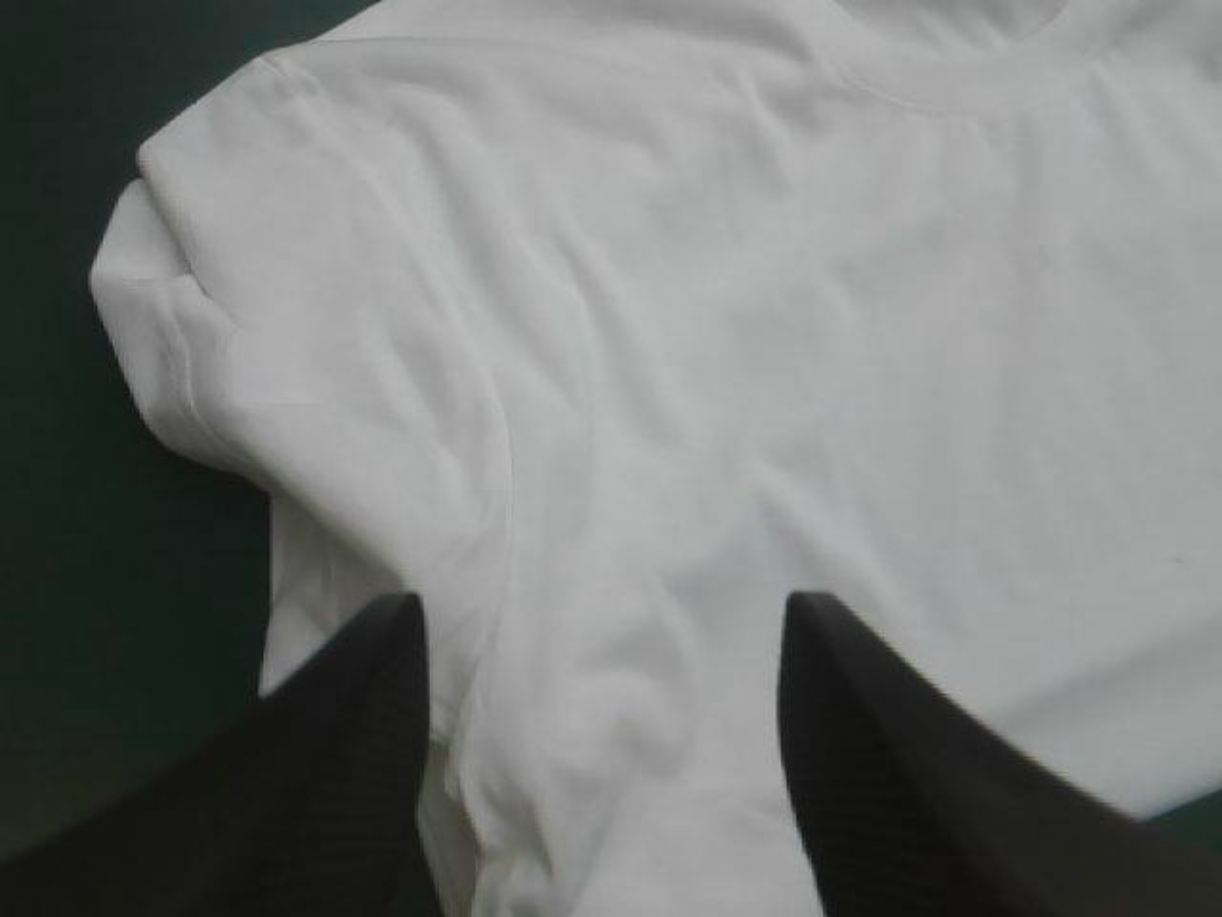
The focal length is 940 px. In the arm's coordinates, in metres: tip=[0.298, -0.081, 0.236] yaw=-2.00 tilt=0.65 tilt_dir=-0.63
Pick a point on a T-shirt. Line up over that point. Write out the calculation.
T-shirt: pixel (764, 344)
Where the gripper would land: (538, 671)
Gap right in the picture ≈ 0.074 m
Gap up in the picture ≈ 0.099 m
Picture right, in the arm's axes = (cos(yaw), sin(yaw)) = (cos(-2.00), sin(-2.00)) = (-0.416, -0.909)
Picture up, in the arm's axes = (-sin(yaw), cos(yaw)) = (0.909, -0.416)
Move = gap right × picture right + gap up × picture up = 0.074 × (-0.416, -0.909) + 0.099 × (0.909, -0.416) = (0.059, -0.108) m
Target = tip + move = (0.298, -0.081) + (0.059, -0.108) = (0.357, -0.189) m
Distance to move = √(0.059² + (-0.108)²) = 0.123 m
Lined up already (within 0.02 m)? 0.123 ≥ 0.02, so no
